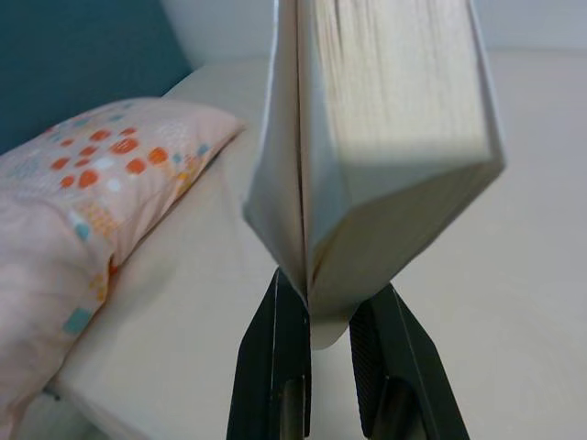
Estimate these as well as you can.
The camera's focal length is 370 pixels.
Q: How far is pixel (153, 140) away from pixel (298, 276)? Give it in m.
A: about 0.647 meters
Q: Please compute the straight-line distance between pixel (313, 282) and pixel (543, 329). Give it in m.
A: about 0.401 meters
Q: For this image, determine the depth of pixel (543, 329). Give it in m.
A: about 0.367 meters
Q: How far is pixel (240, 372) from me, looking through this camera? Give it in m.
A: about 0.066 meters
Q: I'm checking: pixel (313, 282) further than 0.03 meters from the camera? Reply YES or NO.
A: YES
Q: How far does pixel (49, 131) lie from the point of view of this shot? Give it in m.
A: about 0.726 meters
